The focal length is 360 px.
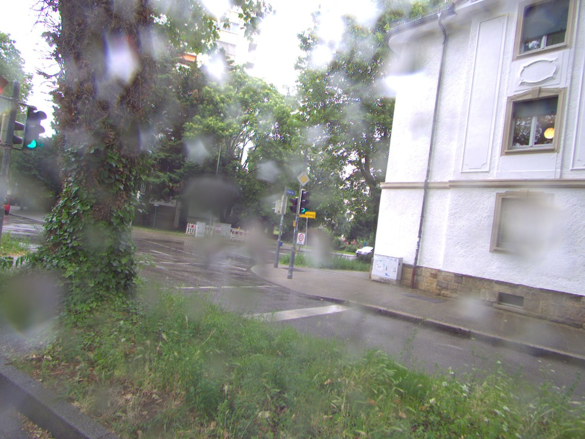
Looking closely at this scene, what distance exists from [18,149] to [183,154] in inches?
1098

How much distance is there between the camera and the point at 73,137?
31215 mm

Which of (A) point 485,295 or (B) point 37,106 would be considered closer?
(B) point 37,106

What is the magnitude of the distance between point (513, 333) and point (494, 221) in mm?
4455

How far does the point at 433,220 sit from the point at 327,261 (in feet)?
21.2

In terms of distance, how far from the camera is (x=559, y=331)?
877 cm

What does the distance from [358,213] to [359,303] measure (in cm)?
1593

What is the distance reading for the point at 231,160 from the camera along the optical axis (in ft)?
125

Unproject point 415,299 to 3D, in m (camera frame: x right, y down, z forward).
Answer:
(3.76, 2.36, 10.91)

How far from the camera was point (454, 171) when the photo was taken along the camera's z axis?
1259cm

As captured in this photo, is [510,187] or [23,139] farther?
[510,187]

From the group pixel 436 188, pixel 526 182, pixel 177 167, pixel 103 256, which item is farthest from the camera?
pixel 177 167

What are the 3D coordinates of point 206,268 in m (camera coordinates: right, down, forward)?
(-3.05, 1.68, 12.81)

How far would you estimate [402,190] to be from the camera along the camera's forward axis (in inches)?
564

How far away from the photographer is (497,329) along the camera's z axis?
812 centimetres

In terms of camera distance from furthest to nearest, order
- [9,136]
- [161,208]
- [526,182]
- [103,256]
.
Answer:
[161,208] → [526,182] → [9,136] → [103,256]

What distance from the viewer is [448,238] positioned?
40.8ft

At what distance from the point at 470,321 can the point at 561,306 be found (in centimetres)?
334

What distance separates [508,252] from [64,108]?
117ft

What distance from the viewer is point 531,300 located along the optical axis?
10360mm

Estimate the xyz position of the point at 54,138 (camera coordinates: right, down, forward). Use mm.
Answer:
(-22326, -7338, 34276)

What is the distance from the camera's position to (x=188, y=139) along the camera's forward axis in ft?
107
